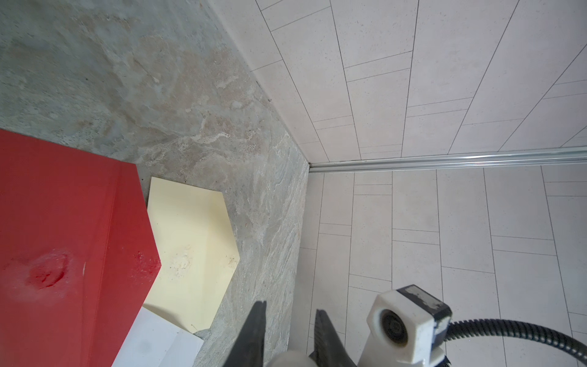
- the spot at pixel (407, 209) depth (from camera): 69.8 cm
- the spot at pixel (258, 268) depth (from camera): 50.7 cm
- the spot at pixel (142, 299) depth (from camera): 23.6 cm
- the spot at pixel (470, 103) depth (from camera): 47.9 cm
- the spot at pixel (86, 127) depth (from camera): 21.5 cm
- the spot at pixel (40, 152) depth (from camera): 18.4 cm
